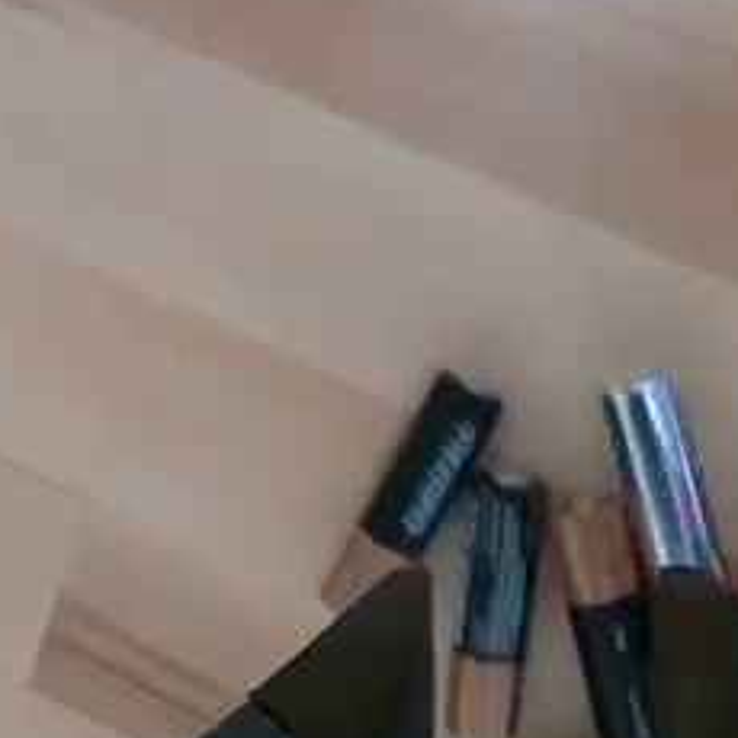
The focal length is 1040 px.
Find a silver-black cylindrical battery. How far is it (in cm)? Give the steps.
Pixel: (649, 418)
Opposite edges: (628, 490), (702, 470)
Size in the image = sqrt((702 - 628)**2 + (490 - 470)**2) = 77 px
True size ~ 1.3 cm
Depth = focal length * true size / size in the image = 1040 * 1.3 / 77 = 17.6 cm
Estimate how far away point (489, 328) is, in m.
0.189
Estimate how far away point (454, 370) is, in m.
0.192
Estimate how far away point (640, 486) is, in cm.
17.8
